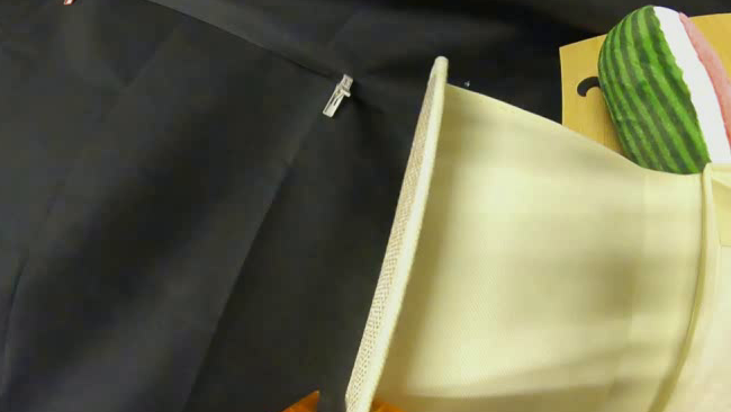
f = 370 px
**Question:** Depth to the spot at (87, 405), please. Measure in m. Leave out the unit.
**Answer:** 0.459

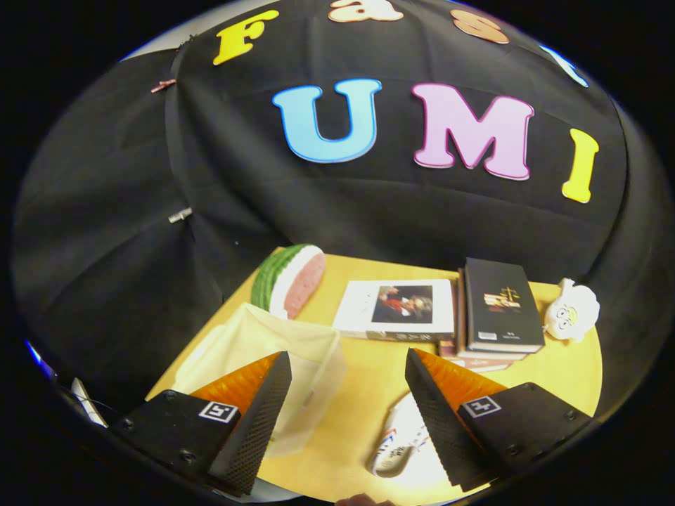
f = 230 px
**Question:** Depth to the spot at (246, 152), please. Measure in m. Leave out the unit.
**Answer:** 0.723

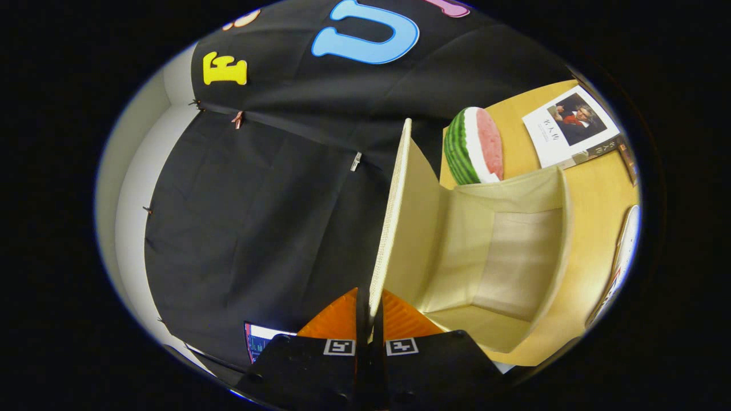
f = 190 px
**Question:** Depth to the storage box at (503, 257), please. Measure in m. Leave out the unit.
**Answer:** 0.288

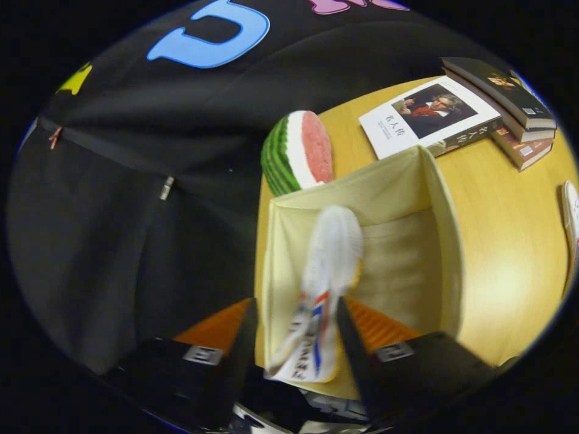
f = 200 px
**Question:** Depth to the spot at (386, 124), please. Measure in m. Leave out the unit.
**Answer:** 0.322

